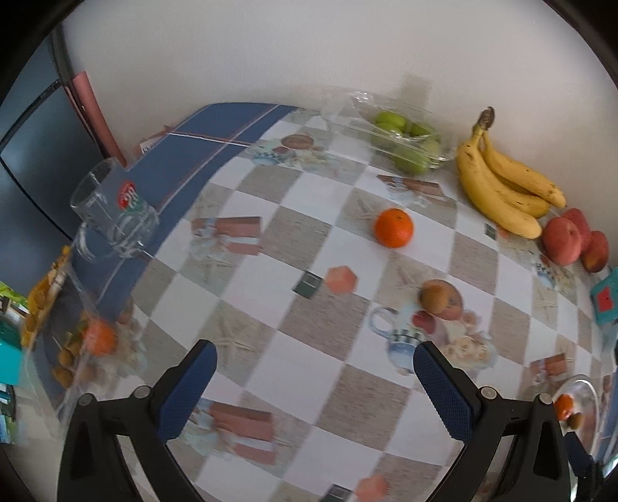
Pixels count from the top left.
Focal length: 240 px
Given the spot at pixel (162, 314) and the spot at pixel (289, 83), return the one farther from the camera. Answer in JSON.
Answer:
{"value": "spot at pixel (289, 83)"}
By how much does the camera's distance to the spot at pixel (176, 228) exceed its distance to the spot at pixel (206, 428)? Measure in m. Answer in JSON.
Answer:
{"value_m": 0.098}
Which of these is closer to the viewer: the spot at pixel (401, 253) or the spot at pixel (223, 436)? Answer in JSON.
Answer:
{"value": "spot at pixel (223, 436)"}
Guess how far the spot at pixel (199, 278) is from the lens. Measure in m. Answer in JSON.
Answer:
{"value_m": 0.230}
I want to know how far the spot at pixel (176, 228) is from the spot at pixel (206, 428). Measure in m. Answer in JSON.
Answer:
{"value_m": 0.233}
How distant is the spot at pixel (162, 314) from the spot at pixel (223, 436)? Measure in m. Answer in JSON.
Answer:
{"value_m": 0.139}
